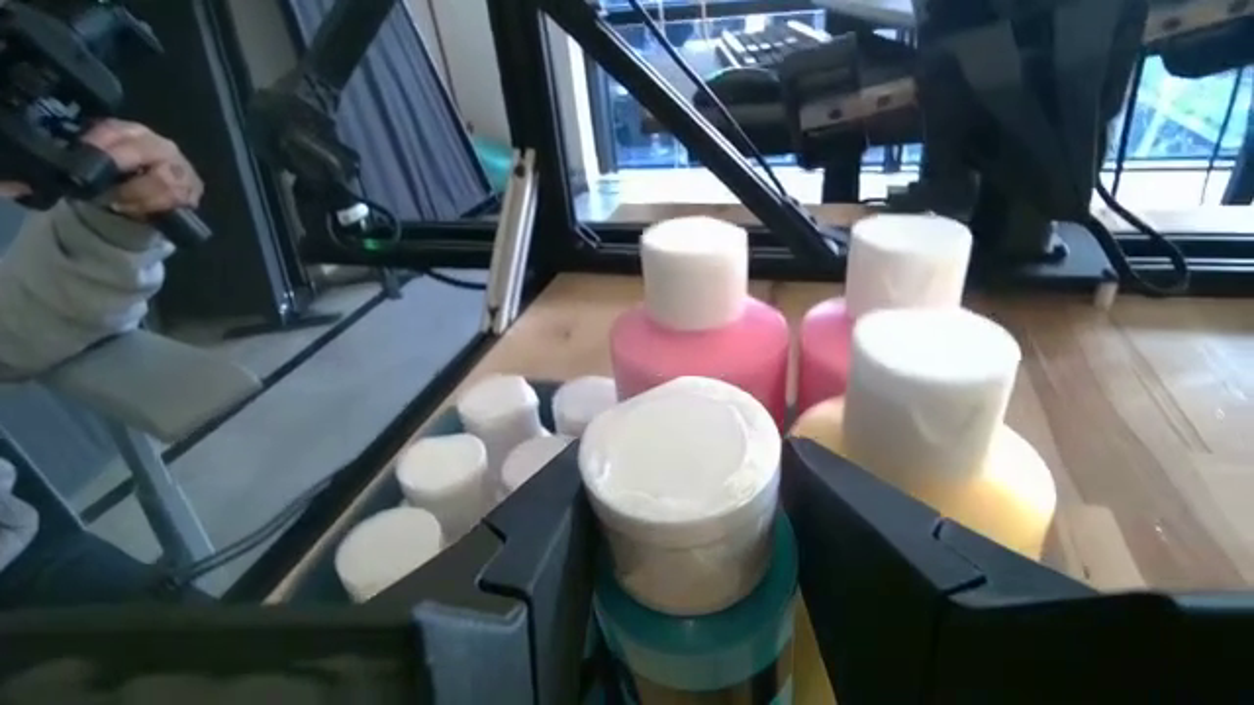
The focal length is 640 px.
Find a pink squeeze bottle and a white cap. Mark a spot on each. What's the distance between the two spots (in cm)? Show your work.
Pink squeeze bottle: at (702, 331), depth ≈ 16.8 cm
White cap: at (694, 247), depth ≈ 16.0 cm
Offset across the image ≈ 2.1 cm
Depth offset = 16.8 - 16.0 = 0.8 cm
Total distance = √(offset across the image² + depth offset²) = √(2.1² + 0.8²) = 2.2 cm
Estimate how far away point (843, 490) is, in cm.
8.3
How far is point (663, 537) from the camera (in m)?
0.077
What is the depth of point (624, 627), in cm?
8.7
